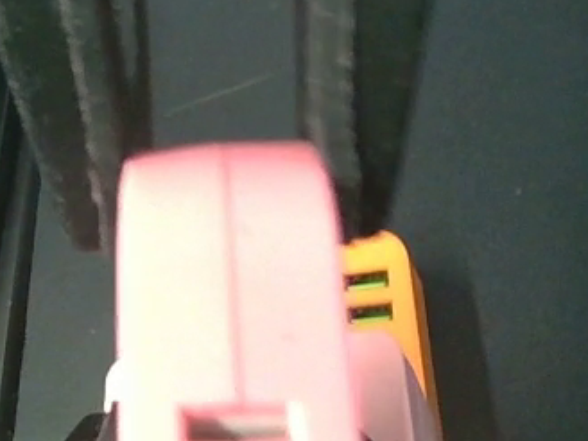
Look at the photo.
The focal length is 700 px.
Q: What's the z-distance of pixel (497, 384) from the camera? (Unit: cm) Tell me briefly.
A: The distance between the lens and pixel (497, 384) is 20.9 cm.
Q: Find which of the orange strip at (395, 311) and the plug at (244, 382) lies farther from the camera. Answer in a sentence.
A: Of the two, the orange strip at (395, 311) and the plug at (244, 382), the farther is the orange strip.
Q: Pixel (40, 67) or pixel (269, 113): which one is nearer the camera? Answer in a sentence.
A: Checking pixel (40, 67) against pixel (269, 113), the one with less depth is pixel (40, 67).
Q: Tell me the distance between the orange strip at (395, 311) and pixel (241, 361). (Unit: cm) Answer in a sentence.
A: The distance of the orange strip at (395, 311) from pixel (241, 361) is about 14.5 cm.
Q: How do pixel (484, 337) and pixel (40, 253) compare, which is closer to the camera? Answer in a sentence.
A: Between pixel (40, 253) and pixel (484, 337), the nearer to the camera turns out to be pixel (484, 337).
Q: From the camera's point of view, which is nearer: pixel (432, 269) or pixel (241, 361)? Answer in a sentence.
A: Of pixel (432, 269) and pixel (241, 361), the shallower in depth is pixel (241, 361).
